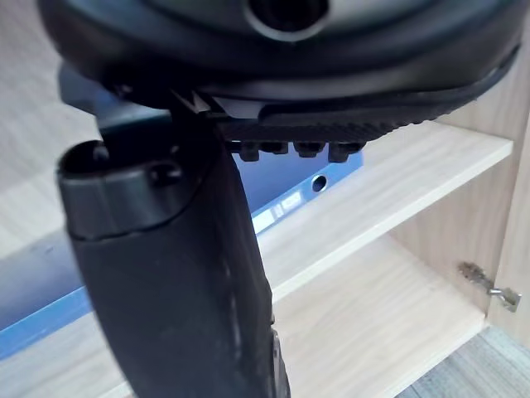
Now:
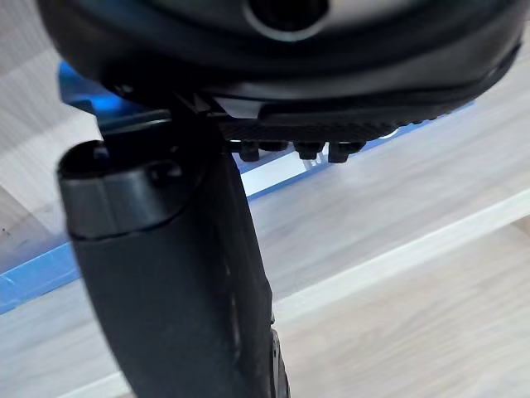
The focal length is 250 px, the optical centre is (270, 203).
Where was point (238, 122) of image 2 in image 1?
on the gripper
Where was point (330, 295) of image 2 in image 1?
hidden
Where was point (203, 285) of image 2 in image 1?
on the gripper
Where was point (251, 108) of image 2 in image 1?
on the gripper
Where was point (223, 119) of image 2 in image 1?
on the gripper
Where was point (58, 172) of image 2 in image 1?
on the gripper
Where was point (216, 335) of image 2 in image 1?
on the gripper
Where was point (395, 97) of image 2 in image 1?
on the gripper
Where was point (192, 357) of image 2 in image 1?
on the gripper
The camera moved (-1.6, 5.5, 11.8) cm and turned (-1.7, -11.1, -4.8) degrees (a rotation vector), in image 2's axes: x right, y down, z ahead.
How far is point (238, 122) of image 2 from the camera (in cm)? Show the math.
In image 1: it moves with the camera, so can't triangulate
Depth ~ 6.5 cm
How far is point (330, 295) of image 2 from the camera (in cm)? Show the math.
In image 1: hidden, so can't triangulate
Depth ~ 14.2 cm
